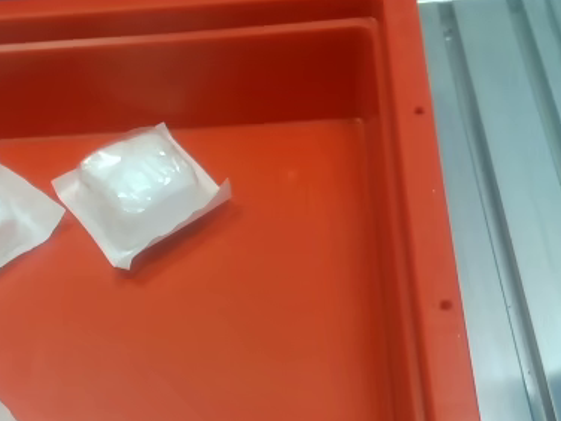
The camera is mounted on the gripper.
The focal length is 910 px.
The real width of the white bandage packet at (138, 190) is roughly 65 millimetres.
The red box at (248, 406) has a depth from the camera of 411 millimetres.
